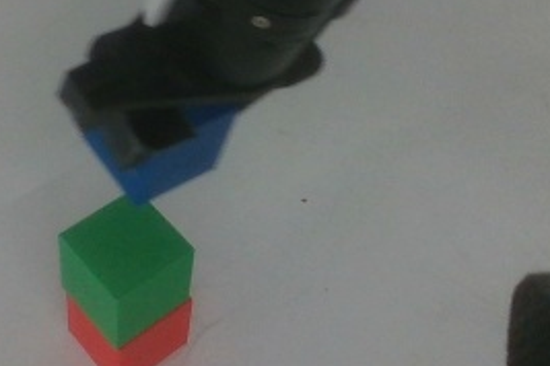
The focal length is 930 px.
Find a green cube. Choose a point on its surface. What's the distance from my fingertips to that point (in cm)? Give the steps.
Where the fingertips would meet: at (231, 358), depth ≈ 11.9 cm
Green cube: at (126, 255), depth ≈ 46.8 cm
Ahead = object depth − fingertip depth = 46.8 − 11.9 = 34.9 cm
Right of the fingertips ≈ -4.1 cm
Down from the fingertips ≈ 4.0 cm
Total distance = √(ahead² + right² + down²) = √(34.9² + (-4.1)² + 4.0²) = 35.4 cm
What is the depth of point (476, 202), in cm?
64.8
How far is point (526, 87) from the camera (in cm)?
72.6
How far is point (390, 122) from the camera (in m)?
0.70
